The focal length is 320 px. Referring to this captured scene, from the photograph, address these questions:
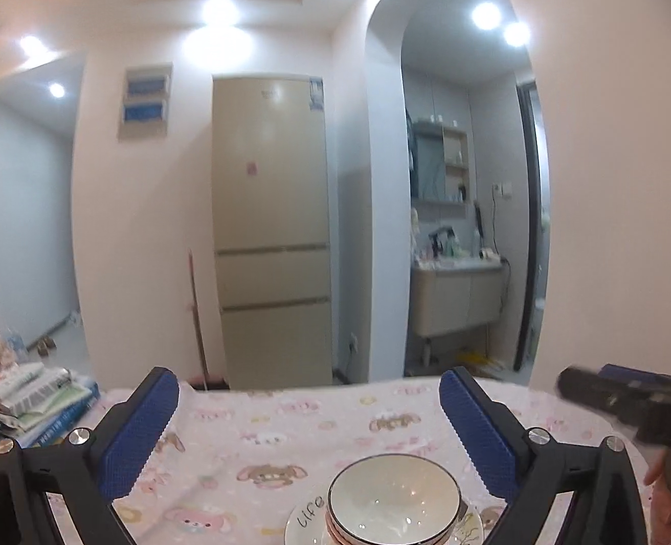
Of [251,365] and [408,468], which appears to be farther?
[251,365]

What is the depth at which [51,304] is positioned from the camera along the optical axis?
2449mm

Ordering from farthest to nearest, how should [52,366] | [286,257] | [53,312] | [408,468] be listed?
1. [53,312]
2. [52,366]
3. [286,257]
4. [408,468]

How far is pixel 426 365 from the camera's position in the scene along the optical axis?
2.29 m

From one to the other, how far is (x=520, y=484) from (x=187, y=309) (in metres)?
1.85

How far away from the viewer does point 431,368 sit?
7.330 ft

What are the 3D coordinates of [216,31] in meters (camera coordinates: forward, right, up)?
(1.505, -0.739, 1.596)

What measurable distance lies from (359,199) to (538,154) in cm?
148.1

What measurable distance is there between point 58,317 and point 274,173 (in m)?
3.33

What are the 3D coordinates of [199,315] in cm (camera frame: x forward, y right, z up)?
(156.1, -72.8, -22.9)

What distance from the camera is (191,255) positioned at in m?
1.51

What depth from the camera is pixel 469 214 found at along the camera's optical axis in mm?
2370

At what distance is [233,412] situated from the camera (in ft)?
1.73

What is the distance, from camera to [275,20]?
1.56 metres

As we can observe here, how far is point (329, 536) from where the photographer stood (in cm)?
25.9

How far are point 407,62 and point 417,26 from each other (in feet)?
1.56

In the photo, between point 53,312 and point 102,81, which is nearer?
point 102,81

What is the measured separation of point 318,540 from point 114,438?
31.9cm

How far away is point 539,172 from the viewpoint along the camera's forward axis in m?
1.88

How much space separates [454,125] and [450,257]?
3.542 ft

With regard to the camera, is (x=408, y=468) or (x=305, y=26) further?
(x=305, y=26)

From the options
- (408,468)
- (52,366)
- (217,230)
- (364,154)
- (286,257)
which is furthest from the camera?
(52,366)

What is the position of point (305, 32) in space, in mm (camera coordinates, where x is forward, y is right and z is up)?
(1708, -168, 1670)
